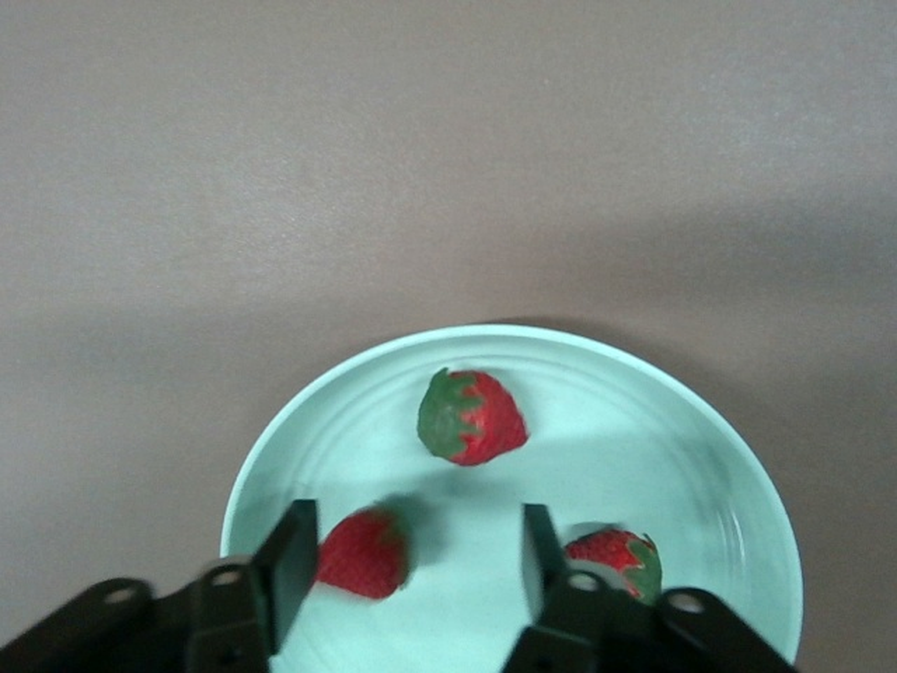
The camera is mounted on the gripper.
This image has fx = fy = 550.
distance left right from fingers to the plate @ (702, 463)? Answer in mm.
93 mm right
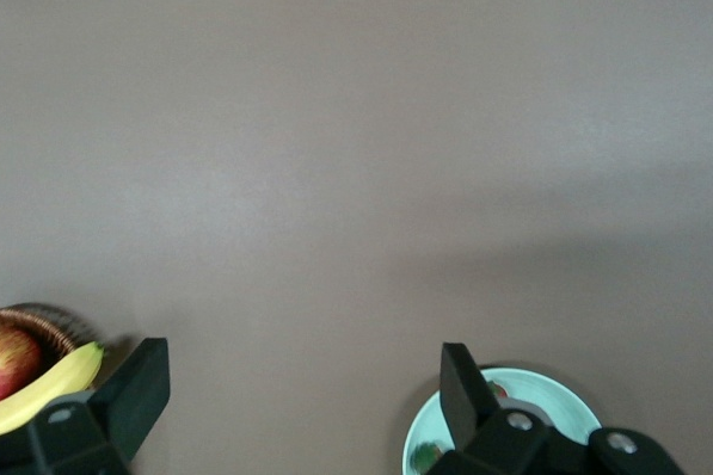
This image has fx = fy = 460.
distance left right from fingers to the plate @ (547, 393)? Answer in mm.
220 mm right
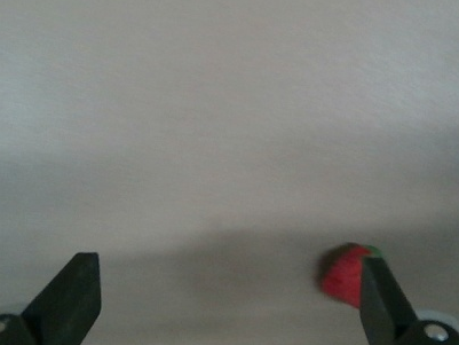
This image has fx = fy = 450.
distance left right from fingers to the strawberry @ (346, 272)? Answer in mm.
56 mm right
